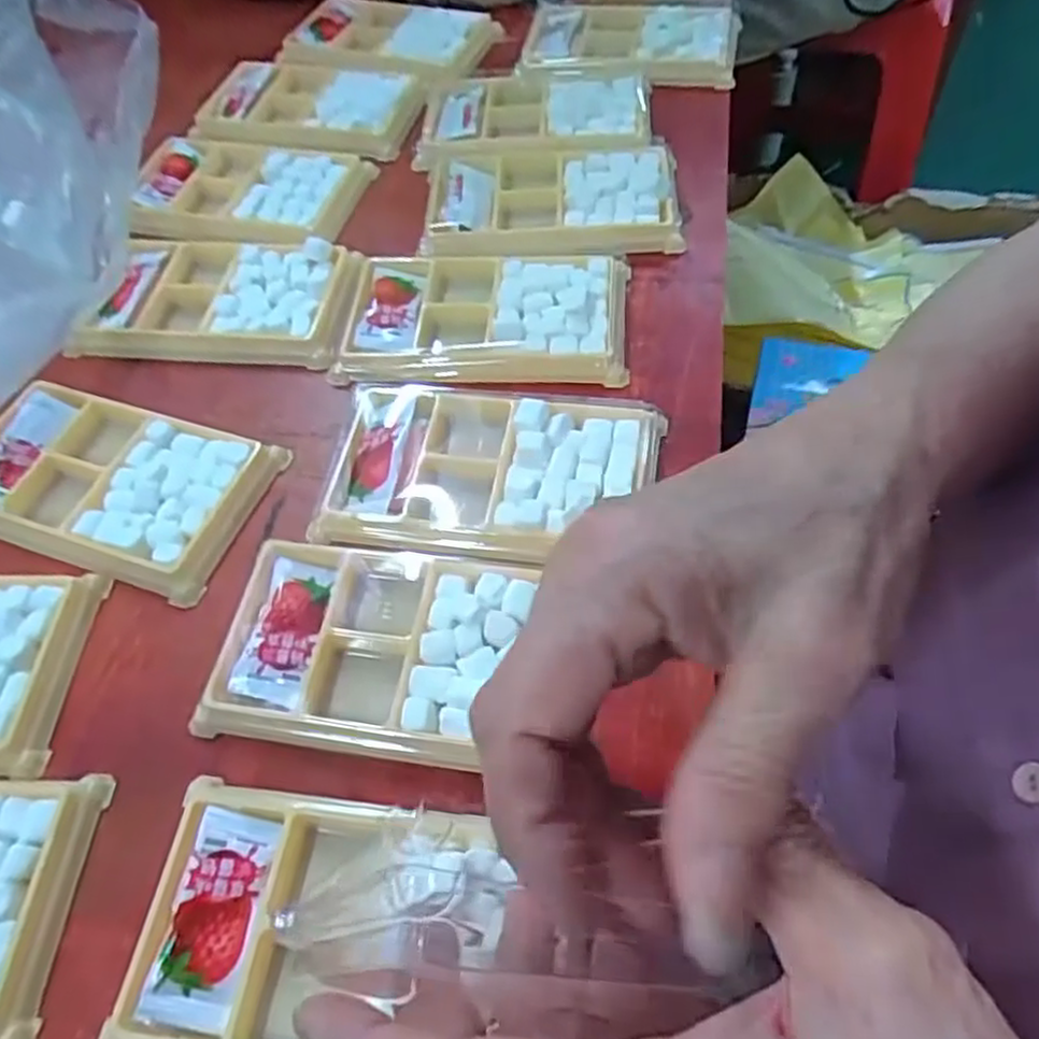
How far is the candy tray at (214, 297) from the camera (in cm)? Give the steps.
Edges: (76, 331), (337, 346)
True size ≈ 13.3 cm
Size in the image = √((337 − 76)² + (346 − 331)²) = 261 px
Focal length ≈ 770 px
Distance = focal length × true size ÷ size in the image = 770 × 13.3 ÷ 261 = 39.2 cm
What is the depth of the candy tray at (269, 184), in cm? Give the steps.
Edges: (137, 184), (357, 202)
True size ≈ 12.5 cm
Size in the image = √((357 − 137)² + (202 − 184)²) = 221 px
Distance = focal length × true size ÷ size in the image = 770 × 12.5 ÷ 221 = 43.6 cm
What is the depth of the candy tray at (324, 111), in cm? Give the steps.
Edges: (206, 99), (415, 121)
True size ≈ 13.0 cm
Size in the image = √((415 − 206)² + (121 − 99)²) = 210 px
Distance = focal length × true size ÷ size in the image = 770 × 13.0 ÷ 210 = 47.7 cm
